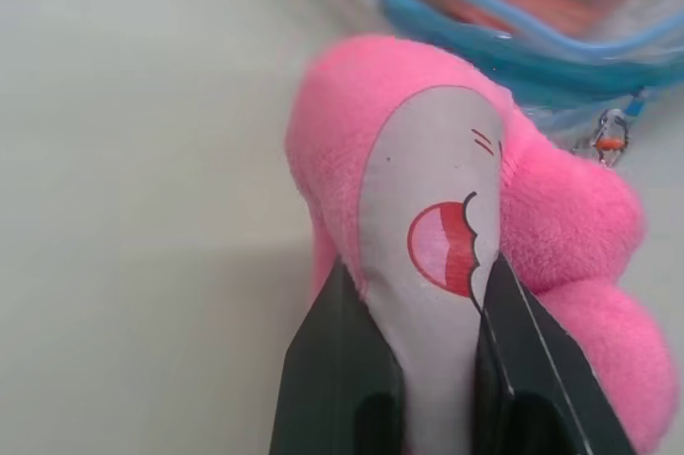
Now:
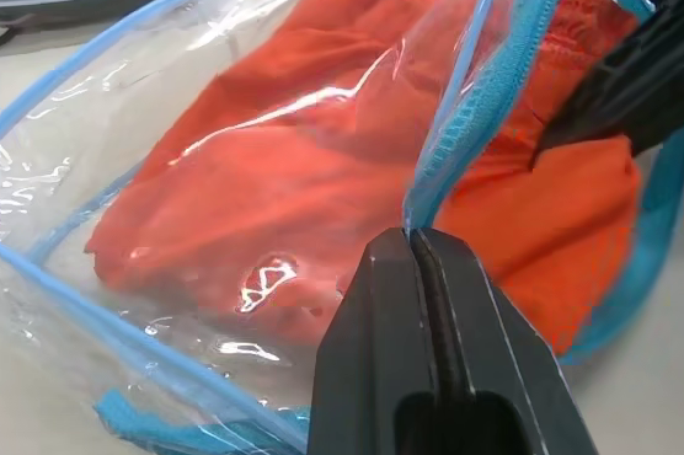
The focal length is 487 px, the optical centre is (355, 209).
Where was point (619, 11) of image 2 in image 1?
out of view
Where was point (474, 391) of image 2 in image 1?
on the gripper
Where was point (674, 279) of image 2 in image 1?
out of view
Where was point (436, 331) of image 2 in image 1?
on the gripper
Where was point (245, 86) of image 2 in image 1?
out of view
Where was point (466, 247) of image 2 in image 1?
on the gripper
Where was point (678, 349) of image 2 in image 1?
out of view
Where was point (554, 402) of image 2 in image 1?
on the gripper
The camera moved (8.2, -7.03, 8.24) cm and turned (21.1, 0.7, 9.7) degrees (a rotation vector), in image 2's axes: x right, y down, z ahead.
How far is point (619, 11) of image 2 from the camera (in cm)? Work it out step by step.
In image 1: out of view, so can't triangulate
Estimated depth: about 17.5 cm
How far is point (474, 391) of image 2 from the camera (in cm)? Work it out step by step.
In image 1: it moves with the camera, so can't triangulate
Estimated depth: about 5.6 cm
